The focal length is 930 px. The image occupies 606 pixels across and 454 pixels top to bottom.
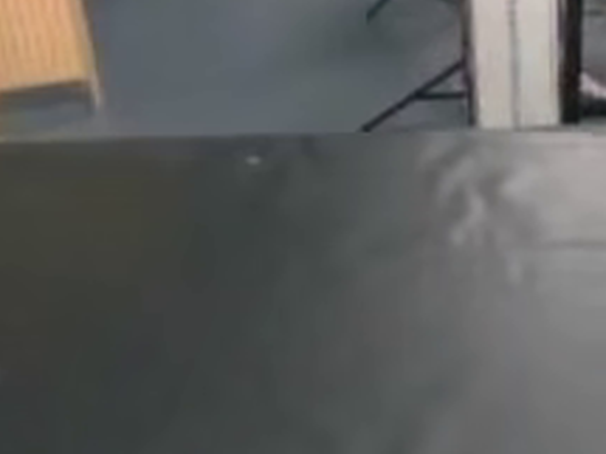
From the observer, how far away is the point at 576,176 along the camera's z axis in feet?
1.665

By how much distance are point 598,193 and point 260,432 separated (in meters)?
0.238

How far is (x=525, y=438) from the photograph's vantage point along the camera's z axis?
1.114ft

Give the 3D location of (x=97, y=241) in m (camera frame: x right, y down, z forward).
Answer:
(-0.107, 0.009, 0.513)

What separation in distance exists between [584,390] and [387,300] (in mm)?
107

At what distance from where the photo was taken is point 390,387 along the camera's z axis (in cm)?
37.5

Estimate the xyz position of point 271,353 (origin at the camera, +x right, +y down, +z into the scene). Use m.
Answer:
(-0.012, 0.056, 0.407)

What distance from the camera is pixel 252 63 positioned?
307.4cm

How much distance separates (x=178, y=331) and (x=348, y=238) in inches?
4.05

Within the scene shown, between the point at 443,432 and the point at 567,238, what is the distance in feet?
0.496

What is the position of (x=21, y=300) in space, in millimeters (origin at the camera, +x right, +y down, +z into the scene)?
(-136, 37, 472)

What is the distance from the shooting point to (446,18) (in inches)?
127.60

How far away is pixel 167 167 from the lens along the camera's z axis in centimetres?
58.1

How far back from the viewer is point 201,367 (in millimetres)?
405

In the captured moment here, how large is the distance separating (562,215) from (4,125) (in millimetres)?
2561

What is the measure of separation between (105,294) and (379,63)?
2.545m

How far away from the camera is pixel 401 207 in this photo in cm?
50.1

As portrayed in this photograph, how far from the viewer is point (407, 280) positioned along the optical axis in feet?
1.447
